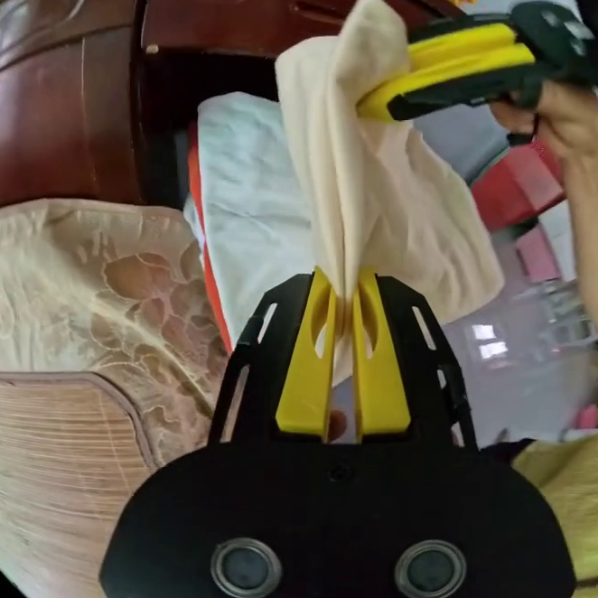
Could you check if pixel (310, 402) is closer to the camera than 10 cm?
Yes.
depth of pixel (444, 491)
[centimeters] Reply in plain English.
From the lens, pixel (444, 491) is about 4.1 cm away.
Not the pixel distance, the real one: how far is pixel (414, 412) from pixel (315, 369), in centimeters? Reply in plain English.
Pixel (414, 412) and pixel (315, 369) are 3.2 cm apart.
